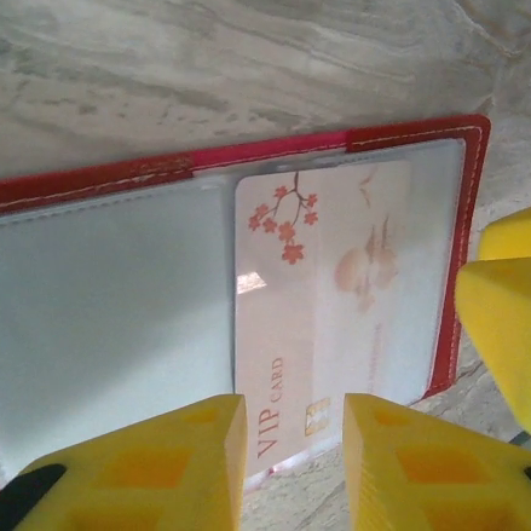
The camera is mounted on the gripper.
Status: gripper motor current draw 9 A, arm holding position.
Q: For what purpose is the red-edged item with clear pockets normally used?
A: Holding and protecting cards
Q: How far to go forward till I'm level with the card holder at pixel (258, 150) in cm? Format: JSON
A: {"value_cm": 3.9}
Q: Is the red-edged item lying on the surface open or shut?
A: Open
Q: How much more must the gripper move forward for its fingers to be level with the pale pinkish-white credit card at pixel (318, 277) in cm? Format: JSON
A: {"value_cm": 4.6}
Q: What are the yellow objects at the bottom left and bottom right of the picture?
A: Gripper fingers
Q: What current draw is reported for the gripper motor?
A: The reported gripper motor current draw is 9 A.
